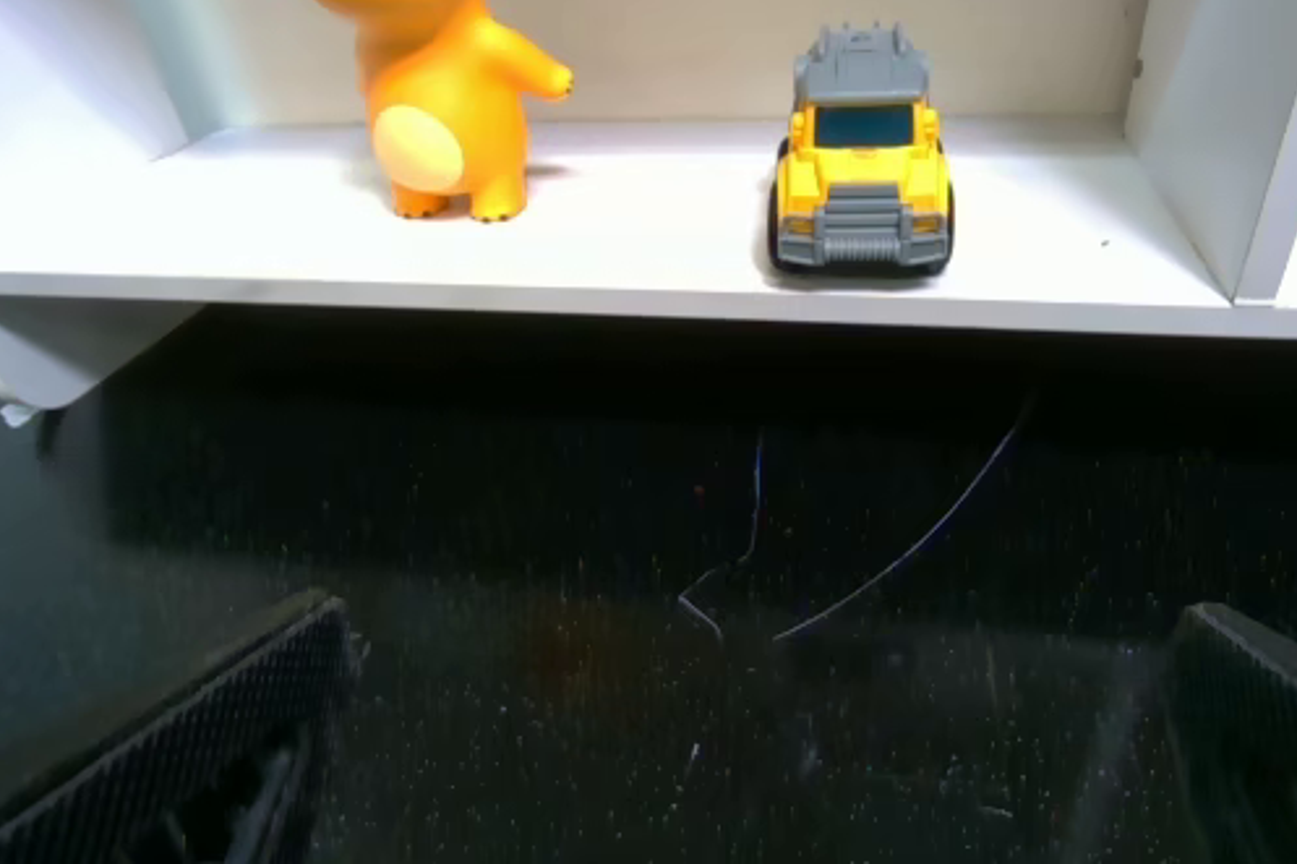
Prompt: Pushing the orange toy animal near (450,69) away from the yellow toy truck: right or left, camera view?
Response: Left

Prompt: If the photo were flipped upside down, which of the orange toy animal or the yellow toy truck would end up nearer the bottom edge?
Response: The orange toy animal

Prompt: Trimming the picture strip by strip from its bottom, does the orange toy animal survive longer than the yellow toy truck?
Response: Yes

